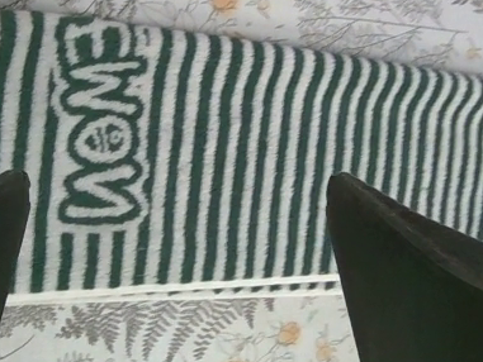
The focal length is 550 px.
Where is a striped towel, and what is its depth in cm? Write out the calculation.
Pixel: (178, 133)
Edges: (250, 285), (275, 46)
Apparent size = √((275 - 250)² + (285 - 46)²) = 240 px
Real size ≈ 16.9 cm
Depth = focal length × real size / apparent size = 550 × 16.9 / 240 = 38.7 cm
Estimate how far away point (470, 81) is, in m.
0.457
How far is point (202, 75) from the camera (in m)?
0.360
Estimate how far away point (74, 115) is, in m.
0.334
